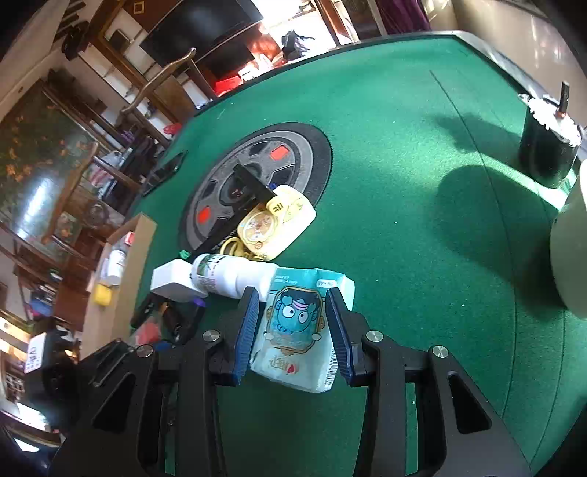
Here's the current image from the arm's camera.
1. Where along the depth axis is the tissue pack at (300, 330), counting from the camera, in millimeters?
Roughly 123 mm
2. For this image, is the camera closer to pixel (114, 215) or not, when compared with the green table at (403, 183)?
No
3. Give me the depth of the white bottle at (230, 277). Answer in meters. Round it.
Roughly 0.16 m
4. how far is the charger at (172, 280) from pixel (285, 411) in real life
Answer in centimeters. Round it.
Roughly 14 cm
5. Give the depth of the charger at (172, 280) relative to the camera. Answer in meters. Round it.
Roughly 0.17 m
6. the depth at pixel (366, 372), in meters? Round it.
Roughly 0.06 m
